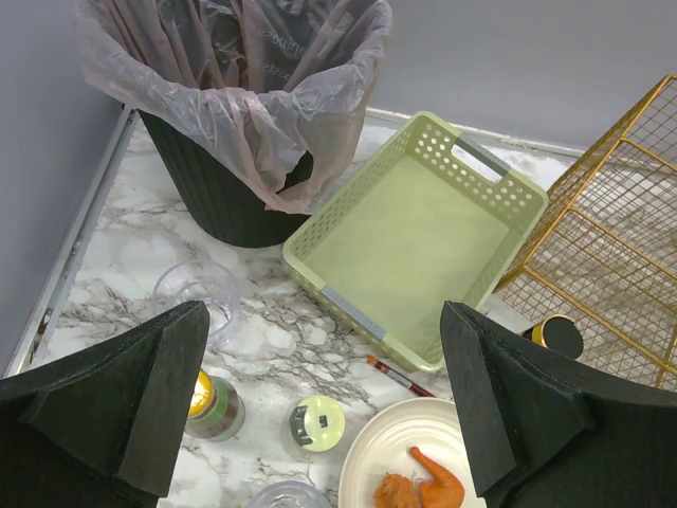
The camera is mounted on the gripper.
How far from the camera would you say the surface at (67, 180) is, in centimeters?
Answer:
52.2 centimeters.
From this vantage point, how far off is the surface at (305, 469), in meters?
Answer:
0.436 meters.
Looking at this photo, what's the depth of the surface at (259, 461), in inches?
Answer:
17.0 inches.
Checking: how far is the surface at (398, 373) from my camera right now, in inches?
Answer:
19.1 inches.
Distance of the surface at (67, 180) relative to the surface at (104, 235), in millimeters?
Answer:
90 millimeters.
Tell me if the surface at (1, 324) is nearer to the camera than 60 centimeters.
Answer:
Yes.
